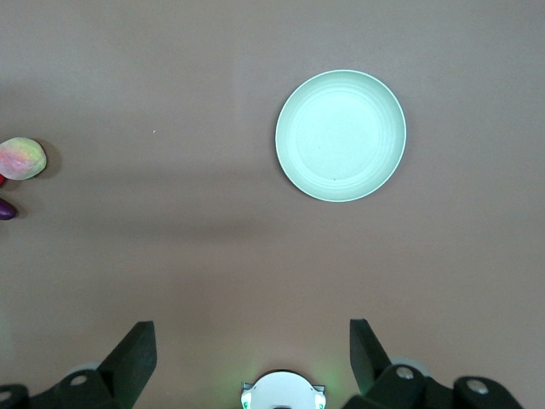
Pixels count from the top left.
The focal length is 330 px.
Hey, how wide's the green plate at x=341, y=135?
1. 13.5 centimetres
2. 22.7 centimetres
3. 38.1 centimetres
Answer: 2.
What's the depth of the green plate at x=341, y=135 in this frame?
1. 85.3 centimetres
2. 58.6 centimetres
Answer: 2.
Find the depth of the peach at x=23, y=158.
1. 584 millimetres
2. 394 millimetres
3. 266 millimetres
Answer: 1.
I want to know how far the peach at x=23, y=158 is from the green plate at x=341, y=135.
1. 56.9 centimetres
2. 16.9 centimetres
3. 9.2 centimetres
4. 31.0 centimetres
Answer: 1.
